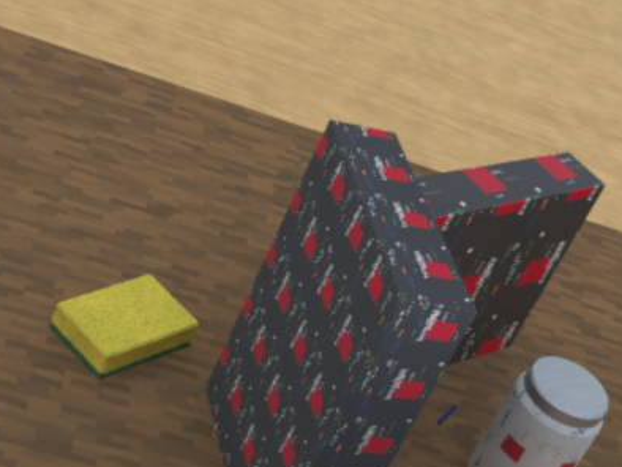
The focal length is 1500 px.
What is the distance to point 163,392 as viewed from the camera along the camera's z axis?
1.26m

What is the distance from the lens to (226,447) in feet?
4.00

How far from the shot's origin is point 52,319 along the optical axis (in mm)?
1264

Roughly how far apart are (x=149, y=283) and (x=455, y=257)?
0.27m

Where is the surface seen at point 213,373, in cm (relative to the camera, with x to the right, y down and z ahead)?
(-8.2, 11.8, 127.1)

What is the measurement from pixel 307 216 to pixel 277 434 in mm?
165

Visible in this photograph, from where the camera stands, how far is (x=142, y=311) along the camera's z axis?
128.9 centimetres

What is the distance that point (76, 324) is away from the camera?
49.04 inches

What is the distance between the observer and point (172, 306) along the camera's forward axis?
1.31 metres

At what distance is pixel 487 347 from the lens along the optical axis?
1.47m

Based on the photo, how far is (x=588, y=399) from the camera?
1.26m

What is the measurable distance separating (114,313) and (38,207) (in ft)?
0.58

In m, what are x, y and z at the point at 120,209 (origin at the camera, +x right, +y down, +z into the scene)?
(-0.183, -0.024, 1.443)

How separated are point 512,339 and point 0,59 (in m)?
0.60

